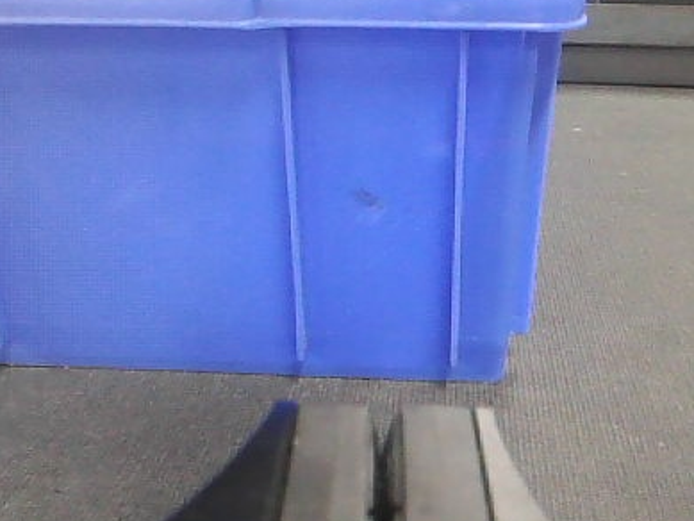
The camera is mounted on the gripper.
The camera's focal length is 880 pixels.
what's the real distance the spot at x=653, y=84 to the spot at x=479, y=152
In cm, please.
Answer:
About 68.9 cm, straight-line.
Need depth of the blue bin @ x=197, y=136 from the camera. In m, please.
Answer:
Looks like 0.348 m.
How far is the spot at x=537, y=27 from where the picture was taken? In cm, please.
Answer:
It's about 30.7 cm away.
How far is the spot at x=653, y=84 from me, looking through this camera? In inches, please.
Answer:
That's 37.6 in.
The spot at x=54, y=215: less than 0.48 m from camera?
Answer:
Yep
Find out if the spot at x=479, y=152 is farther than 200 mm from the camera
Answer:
Yep
